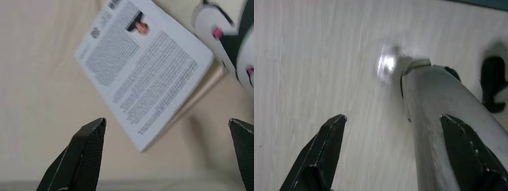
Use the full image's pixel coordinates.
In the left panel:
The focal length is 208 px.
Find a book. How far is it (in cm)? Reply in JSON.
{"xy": [143, 67], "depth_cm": 23.5}
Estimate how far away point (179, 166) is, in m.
0.205
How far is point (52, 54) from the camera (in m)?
0.344
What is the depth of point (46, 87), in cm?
32.7
